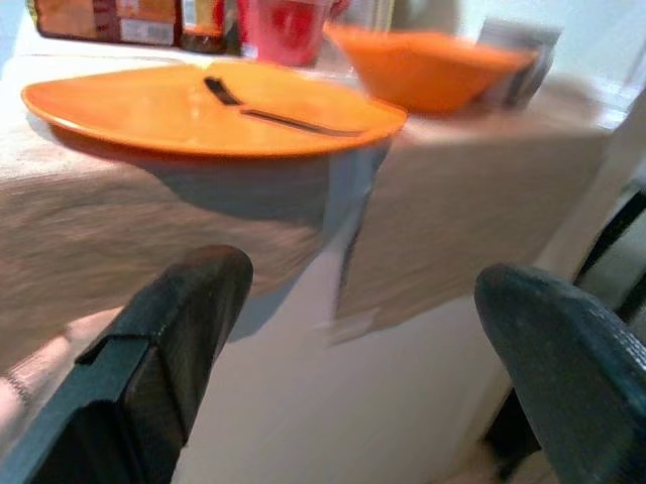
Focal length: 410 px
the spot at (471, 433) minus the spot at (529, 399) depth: 0.758m
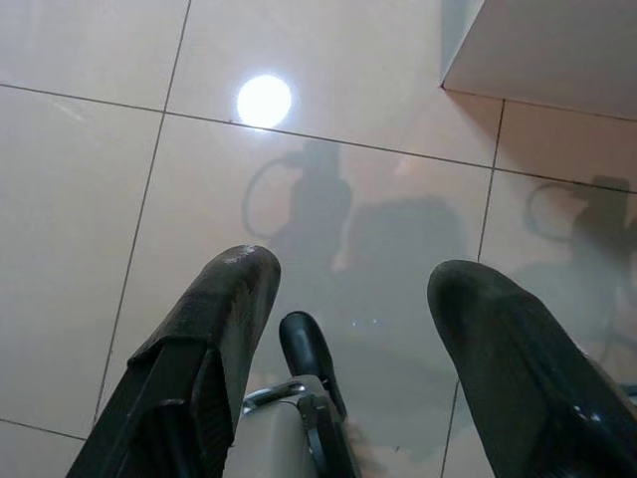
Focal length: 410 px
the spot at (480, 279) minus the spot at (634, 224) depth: -0.562m
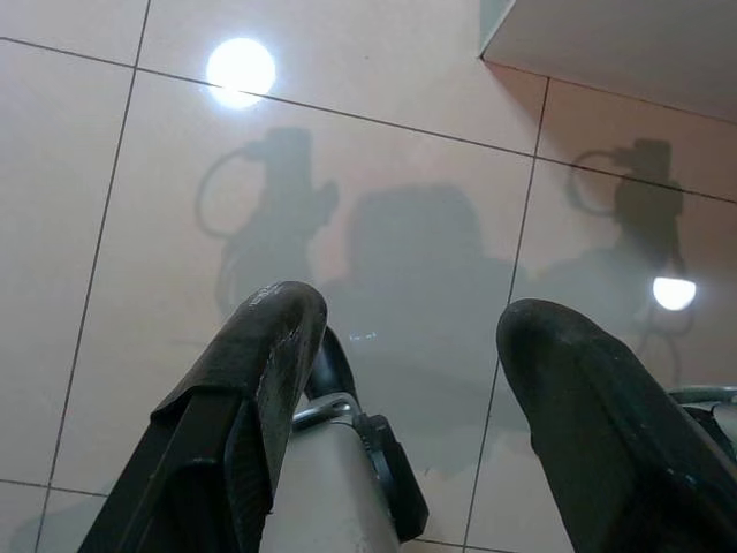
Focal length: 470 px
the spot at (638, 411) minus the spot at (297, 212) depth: -0.579m
